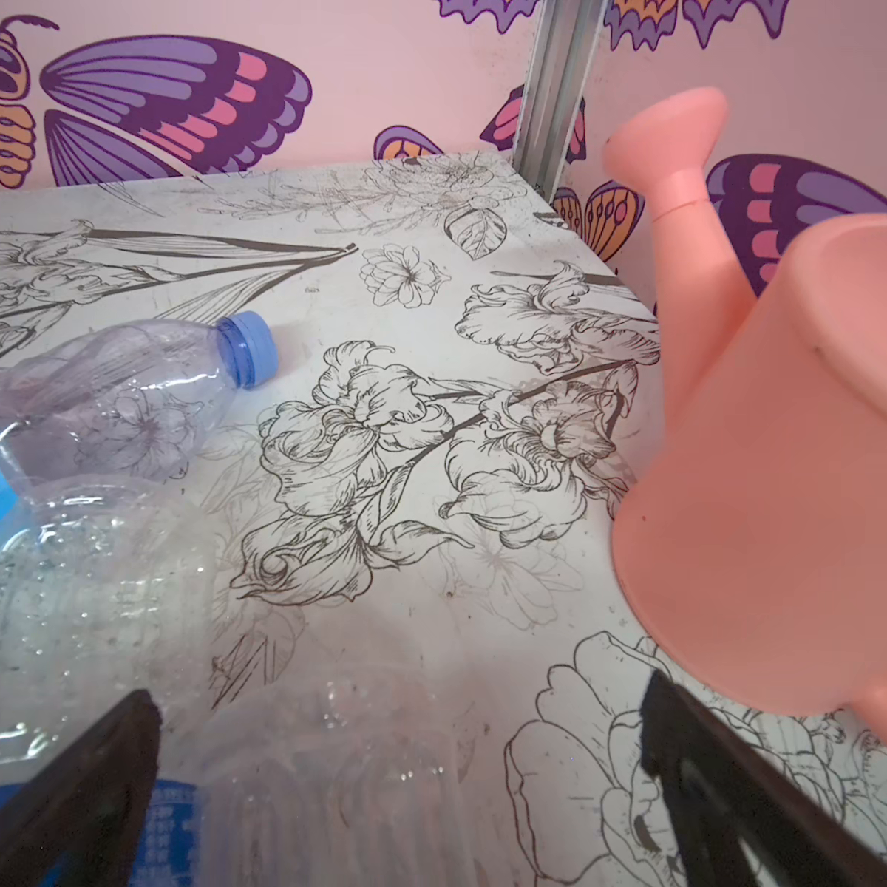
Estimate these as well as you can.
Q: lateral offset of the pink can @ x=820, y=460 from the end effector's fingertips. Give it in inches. 3.7 inches right, approximately.
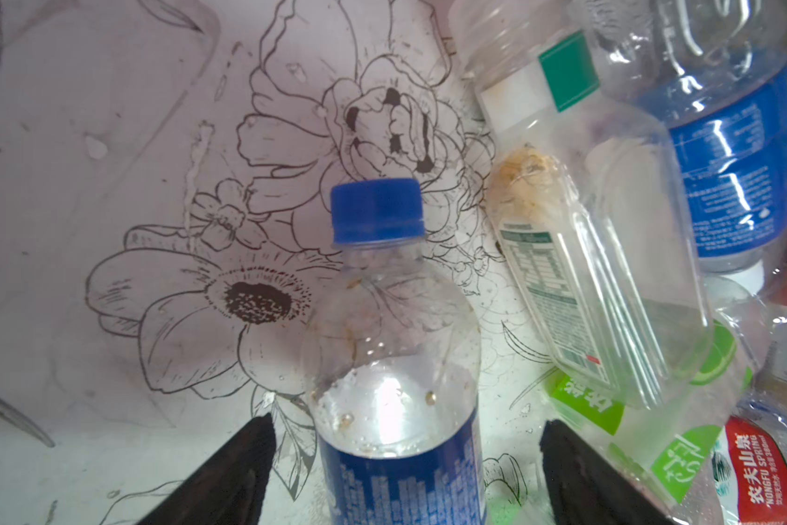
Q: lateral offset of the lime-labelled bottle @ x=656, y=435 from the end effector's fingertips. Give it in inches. 4.3 inches right, approximately.
